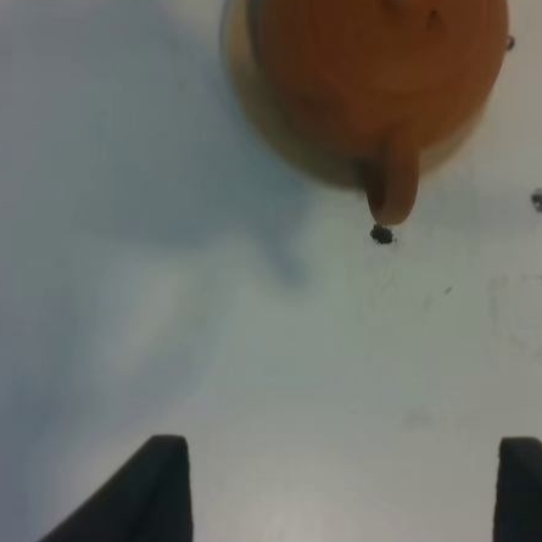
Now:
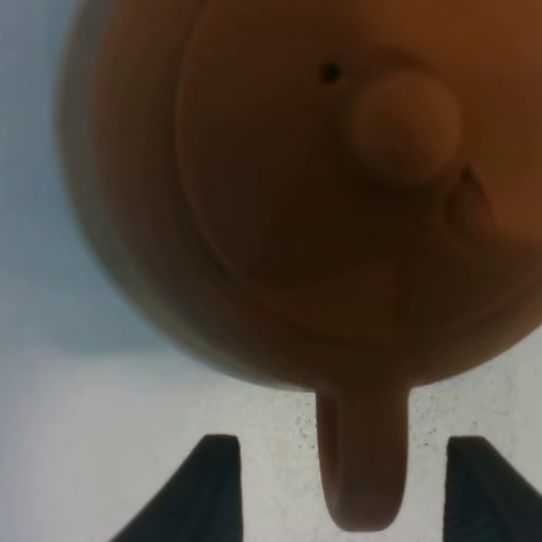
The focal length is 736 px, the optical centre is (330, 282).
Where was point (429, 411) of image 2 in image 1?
[426, 214]
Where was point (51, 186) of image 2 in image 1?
[213, 88]
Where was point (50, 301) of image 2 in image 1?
[213, 152]
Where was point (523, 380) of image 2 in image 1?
[478, 194]
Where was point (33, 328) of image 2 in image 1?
[204, 167]
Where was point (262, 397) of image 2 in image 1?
[330, 207]
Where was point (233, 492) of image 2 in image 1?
on the gripper
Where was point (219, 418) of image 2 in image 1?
[307, 220]
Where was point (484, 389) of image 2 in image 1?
[456, 200]
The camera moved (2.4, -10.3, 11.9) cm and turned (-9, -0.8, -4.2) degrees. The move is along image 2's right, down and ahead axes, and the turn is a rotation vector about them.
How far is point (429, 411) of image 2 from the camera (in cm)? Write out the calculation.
Same point in image 1: (426, 214)
Lens distortion: small
Corrected for the turn = (426, 214) rotated by (9, 0.8, 4.2) degrees = (448, 102)
Parallax in y = 102 − 411 = -309 px
Pixels from centre = 102 − 282 = -180 px
Depth = (focal length × move down − pixels from centre × move ahead) / parallax = (736 × (-10.3) − (-180) × 11.9) / (-309) = (-7580.8 − (-2142)) / (-309) = -5438.8 / (-309) = 17.6 cm
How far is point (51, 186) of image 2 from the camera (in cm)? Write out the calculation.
Same point in image 1: (213, 88)
Lens distortion: small
Corrected for the turn = (213, 88) rotated by (9, 0.8, 4.2) degrees = (237, -50)
Parallax in y = -50 − 186 = -236 px
Pixels from centre = -50 − 282 = -332 px
Depth = (focal length × move down − pixels from centre × move ahead) / parallax = (736 × (-10.3) − (-332) × 11.9) / (-236) = (-7580.8 − (-3950.8)) / (-236) = -3630 / (-236) = 15.4 cm
